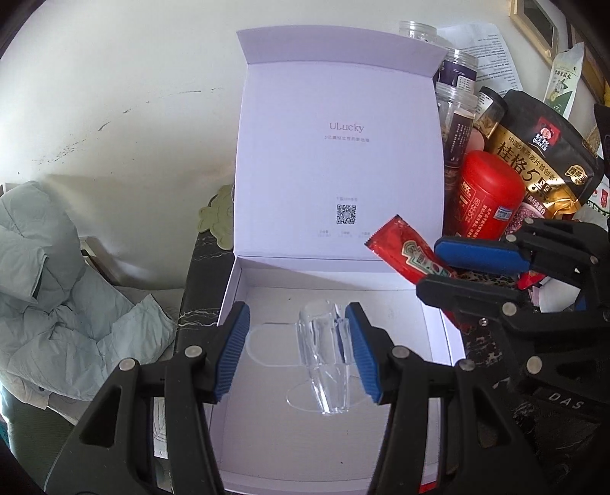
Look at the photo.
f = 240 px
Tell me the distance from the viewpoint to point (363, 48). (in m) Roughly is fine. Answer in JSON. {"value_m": 0.18}
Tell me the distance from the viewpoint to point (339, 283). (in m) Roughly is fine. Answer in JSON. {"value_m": 0.26}
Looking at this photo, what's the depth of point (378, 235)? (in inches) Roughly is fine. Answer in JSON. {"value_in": 5}
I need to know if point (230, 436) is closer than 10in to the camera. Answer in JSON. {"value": true}
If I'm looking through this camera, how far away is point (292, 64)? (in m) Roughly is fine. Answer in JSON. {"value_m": 0.21}
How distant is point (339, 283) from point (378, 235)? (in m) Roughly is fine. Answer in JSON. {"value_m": 0.15}
